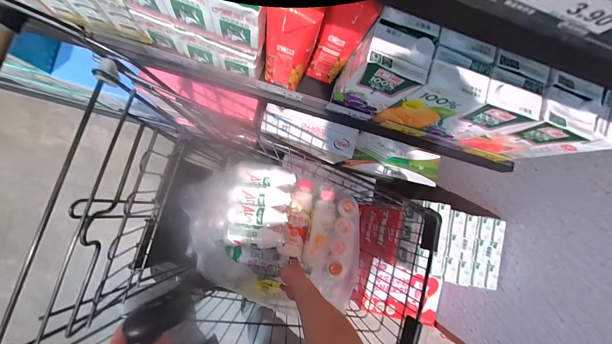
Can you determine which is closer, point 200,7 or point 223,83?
point 200,7

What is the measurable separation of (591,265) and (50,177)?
1778 millimetres

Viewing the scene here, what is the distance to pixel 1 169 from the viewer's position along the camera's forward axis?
1054 millimetres

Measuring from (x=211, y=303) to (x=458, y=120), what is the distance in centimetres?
65.8

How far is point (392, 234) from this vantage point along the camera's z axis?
32.52 inches

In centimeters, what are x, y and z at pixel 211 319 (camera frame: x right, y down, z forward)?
(-19.9, 31.0, 57.1)

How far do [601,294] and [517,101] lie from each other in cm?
47.6

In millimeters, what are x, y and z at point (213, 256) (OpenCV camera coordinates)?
(-232, 211, 678)

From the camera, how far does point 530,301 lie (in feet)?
2.175

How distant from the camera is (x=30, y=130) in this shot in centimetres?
108.0

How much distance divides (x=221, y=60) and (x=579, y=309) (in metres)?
0.872

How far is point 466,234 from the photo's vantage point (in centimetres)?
75.3

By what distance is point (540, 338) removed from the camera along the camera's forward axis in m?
0.619

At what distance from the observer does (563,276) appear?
0.617m

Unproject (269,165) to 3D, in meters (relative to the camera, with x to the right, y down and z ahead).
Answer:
(-0.089, -0.015, 0.662)

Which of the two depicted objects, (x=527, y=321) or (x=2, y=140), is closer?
(x=527, y=321)

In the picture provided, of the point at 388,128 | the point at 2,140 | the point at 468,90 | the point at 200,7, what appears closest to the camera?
the point at 200,7

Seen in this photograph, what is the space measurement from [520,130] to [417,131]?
16.5 centimetres

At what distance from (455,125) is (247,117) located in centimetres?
43.4

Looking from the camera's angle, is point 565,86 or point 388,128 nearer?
point 565,86

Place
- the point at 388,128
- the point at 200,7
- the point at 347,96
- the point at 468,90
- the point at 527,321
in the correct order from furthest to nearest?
the point at 527,321 → the point at 388,128 → the point at 347,96 → the point at 468,90 → the point at 200,7

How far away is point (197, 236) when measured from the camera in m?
0.662

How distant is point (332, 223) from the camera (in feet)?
2.278
